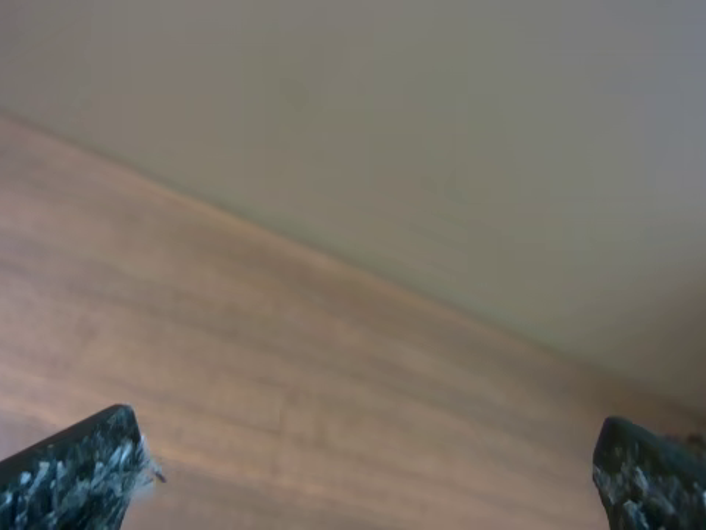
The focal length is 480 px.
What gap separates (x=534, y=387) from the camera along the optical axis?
0.660 meters

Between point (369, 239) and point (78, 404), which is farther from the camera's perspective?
point (369, 239)

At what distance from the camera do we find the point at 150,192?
594 mm

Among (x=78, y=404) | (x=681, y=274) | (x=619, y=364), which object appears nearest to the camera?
(x=78, y=404)

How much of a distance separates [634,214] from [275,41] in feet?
1.829

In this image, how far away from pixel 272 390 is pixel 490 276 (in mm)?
430

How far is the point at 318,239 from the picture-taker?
690 millimetres

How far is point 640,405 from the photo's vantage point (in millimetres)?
791

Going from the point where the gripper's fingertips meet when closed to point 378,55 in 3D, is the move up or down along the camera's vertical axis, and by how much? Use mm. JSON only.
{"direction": "up", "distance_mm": 285}

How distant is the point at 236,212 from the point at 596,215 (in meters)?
0.520

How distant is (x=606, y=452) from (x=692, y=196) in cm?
75.3

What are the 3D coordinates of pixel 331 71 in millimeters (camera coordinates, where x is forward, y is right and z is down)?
(578, -25, -234)

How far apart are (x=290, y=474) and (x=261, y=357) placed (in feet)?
0.396

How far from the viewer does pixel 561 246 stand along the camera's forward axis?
0.713 m

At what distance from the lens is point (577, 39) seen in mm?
566

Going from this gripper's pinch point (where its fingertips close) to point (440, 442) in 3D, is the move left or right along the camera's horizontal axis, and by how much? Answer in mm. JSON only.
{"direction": "right", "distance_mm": 85}

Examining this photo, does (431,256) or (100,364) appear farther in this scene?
(431,256)

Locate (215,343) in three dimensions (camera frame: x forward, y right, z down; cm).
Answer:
(43.8, -12.4, 7.1)

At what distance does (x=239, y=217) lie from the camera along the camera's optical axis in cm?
65.2

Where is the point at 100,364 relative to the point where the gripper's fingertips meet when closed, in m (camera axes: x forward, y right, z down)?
(0.270, -0.193, 0.041)

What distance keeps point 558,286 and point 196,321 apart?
22.04 inches

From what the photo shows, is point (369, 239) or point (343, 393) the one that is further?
point (369, 239)

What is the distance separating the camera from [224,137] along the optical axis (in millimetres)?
614

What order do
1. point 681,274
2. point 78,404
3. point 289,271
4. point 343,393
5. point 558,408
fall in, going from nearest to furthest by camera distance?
point 78,404
point 343,393
point 289,271
point 558,408
point 681,274

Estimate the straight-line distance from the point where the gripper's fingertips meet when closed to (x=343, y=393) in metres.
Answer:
0.381

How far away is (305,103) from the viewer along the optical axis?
23.48 inches

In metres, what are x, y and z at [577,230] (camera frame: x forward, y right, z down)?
(0.699, 0.336, -0.052)
